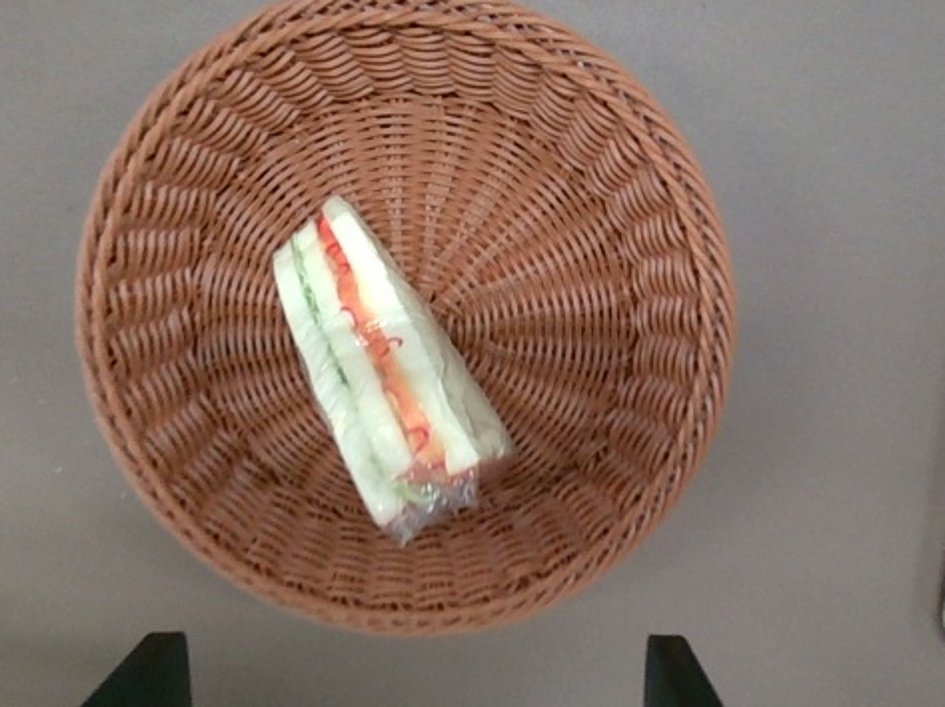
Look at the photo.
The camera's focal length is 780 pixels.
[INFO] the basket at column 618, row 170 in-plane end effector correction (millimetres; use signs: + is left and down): (-74, -122)
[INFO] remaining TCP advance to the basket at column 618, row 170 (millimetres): 204
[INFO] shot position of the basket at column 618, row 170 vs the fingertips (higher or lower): higher
